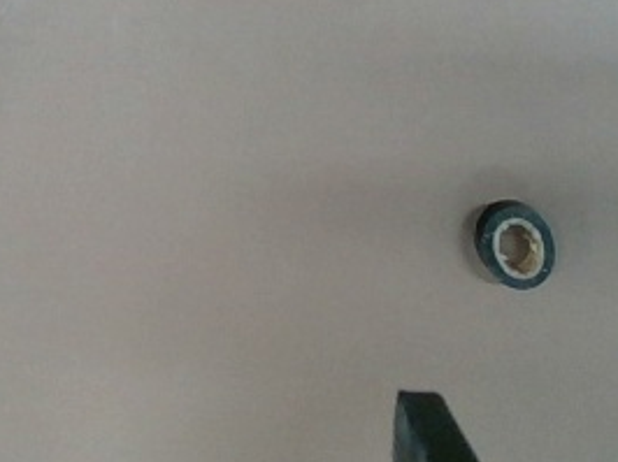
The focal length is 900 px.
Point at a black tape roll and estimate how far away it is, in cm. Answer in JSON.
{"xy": [512, 233], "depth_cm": 59.4}
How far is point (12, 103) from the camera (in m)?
0.60
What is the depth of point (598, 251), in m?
0.60
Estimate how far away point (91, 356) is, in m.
0.63
